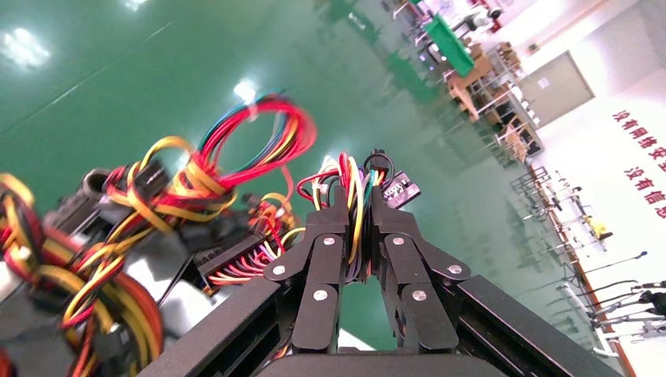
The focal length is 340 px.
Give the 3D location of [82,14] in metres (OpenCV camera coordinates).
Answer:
(-1.063, -0.748, 1.427)

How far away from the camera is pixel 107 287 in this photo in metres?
0.16

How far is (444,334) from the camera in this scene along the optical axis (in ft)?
0.25

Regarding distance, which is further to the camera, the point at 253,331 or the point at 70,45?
the point at 70,45

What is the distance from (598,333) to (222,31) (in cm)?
543.6

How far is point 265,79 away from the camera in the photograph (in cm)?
224.7

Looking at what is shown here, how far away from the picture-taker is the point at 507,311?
0.08 meters

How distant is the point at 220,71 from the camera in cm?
191.8

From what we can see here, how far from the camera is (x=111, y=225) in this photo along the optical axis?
0.689 feet

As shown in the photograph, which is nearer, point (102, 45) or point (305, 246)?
point (305, 246)

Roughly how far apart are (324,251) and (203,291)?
17.7 centimetres

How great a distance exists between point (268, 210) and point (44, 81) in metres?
1.38

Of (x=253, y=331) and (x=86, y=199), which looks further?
(x=86, y=199)

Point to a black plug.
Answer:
(398, 188)

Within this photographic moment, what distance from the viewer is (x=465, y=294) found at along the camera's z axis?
0.299 ft

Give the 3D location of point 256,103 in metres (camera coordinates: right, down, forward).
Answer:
(-0.056, -0.063, 0.242)

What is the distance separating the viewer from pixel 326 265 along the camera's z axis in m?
0.10

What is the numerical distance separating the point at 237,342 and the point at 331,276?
0.03m
